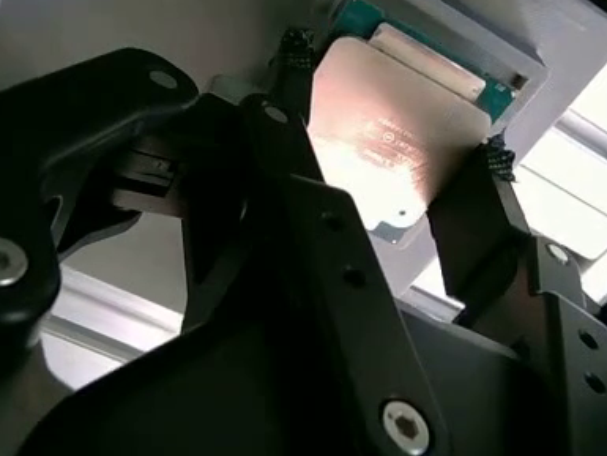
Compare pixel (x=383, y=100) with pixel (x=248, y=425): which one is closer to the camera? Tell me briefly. Should be pixel (x=248, y=425).
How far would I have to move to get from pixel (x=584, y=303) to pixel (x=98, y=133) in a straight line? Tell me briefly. Estimated: 8.5 cm.
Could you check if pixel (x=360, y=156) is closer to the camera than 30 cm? Yes.
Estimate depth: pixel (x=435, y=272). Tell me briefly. Looks like 20.8 cm.
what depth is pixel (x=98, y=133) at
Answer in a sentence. That's 9.0 cm.
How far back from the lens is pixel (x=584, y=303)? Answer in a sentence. It's 10.8 cm away.
